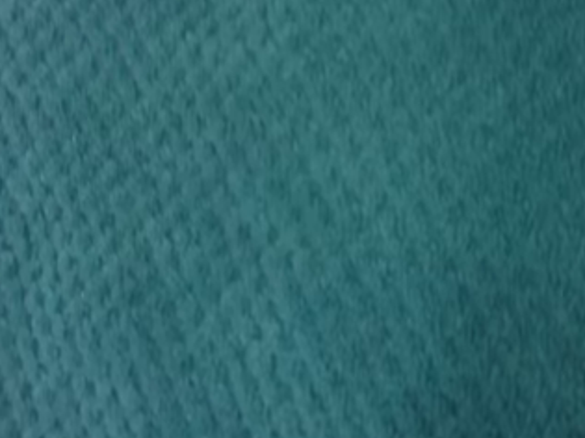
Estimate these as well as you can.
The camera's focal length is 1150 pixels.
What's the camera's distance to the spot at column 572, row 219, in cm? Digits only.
22.8
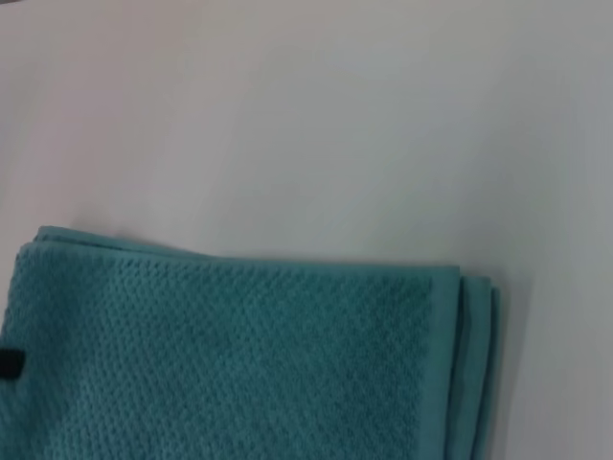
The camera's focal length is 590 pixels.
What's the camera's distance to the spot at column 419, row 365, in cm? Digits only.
29.8
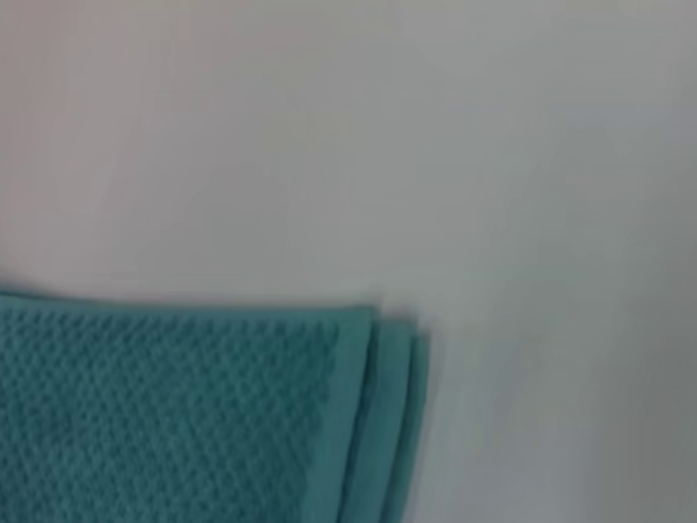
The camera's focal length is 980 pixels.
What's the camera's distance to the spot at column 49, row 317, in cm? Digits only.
37.8
